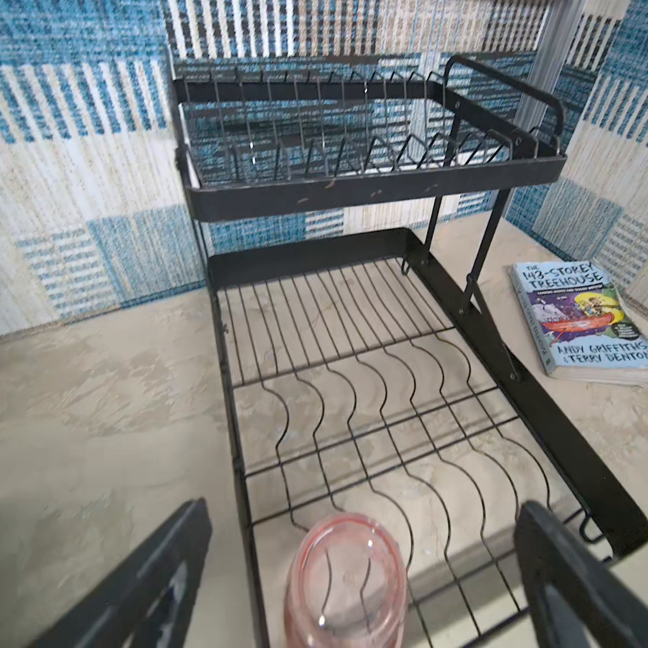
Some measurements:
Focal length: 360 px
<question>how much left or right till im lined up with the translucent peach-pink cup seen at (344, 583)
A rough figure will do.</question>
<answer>left: 10 mm</answer>
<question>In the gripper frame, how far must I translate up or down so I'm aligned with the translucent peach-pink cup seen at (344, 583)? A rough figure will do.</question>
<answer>down: 114 mm</answer>
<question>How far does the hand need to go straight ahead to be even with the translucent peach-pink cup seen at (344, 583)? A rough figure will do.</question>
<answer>~47 mm</answer>
